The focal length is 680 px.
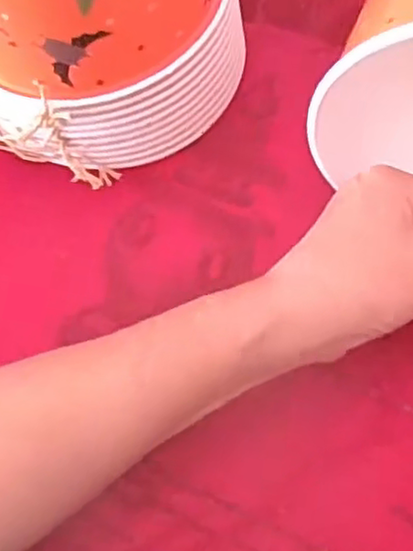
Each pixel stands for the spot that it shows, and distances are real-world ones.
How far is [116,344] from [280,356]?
7.0 centimetres

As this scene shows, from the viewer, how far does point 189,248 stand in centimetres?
38.1

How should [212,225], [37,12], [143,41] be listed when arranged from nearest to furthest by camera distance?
[37,12], [143,41], [212,225]

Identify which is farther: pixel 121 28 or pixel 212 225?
pixel 212 225

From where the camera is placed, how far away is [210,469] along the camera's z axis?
33.9 cm

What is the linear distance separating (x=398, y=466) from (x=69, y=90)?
0.241m

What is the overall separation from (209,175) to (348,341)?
0.147 m

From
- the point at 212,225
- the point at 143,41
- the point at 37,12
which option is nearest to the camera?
the point at 37,12

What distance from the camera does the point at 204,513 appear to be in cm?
33.3

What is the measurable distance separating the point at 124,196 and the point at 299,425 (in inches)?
6.30

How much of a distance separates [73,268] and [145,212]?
5.0cm

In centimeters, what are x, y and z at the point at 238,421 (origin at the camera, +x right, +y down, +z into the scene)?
(1.6, 6.9, 34.2)

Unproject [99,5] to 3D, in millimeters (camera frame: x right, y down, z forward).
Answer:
(-48, -119, 292)

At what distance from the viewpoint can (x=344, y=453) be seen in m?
0.334

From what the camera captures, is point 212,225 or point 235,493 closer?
point 235,493

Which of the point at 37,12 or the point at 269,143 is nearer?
the point at 37,12

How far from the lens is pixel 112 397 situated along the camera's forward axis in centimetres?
29.0

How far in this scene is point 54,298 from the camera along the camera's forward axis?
38.2cm

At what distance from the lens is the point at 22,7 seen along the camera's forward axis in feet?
0.940

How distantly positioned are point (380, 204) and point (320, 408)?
0.106m

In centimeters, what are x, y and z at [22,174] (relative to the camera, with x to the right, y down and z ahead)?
(-11.1, -6.2, 41.5)

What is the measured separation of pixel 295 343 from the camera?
285 mm

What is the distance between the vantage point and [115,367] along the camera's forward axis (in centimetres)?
29.4
